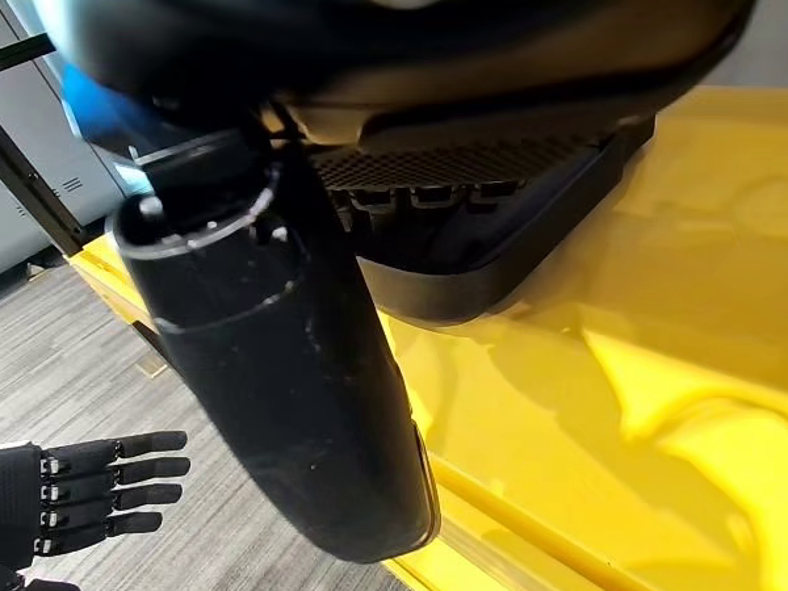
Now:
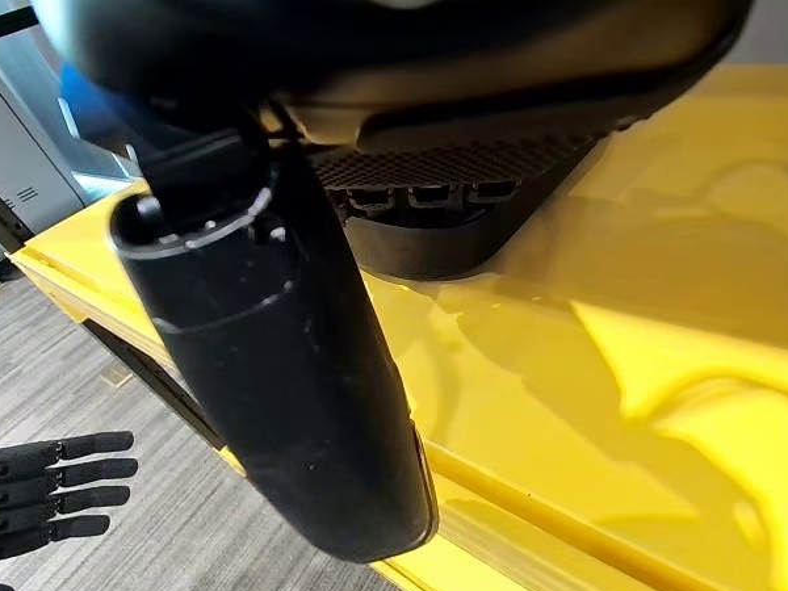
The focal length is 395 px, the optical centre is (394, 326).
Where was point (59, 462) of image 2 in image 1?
[118, 460]
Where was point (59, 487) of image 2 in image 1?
[117, 485]
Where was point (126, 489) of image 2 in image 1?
[179, 487]
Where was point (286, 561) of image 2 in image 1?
[310, 560]
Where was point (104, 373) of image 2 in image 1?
[140, 363]
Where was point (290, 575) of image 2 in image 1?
[313, 575]
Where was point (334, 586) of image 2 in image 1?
[356, 589]
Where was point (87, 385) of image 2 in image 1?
[123, 374]
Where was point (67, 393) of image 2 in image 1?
[104, 380]
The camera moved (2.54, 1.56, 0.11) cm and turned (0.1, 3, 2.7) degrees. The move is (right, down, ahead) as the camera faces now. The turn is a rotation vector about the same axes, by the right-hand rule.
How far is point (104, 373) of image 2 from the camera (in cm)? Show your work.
In image 1: (140, 363)
Lens distortion: small
Corrected for the turn = (140, 363) rotated by (-0.1, -3, -2.7) degrees = (112, 378)
Shift in x = 112 - 104 = 8 px, too small to triangulate
Estimated depth ~ 133.4 cm
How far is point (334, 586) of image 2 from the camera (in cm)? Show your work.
In image 1: (356, 589)
Lens distortion: small
Corrected for the turn = (356, 589) rotated by (-0.1, -3, -2.7) degrees = (348, 593)
Shift in x = 348 - 334 = 14 px
Pixels from centre = 348 - 394 = -46 px
Depth = (focal length * move right - pixels from centre * move ahead) / shift = (395 * 2.54 - (-46) * 0.11) / 14 = (1003.3 - (-5.06)) / 14 = 1008.36 / 14 = 72.0 cm
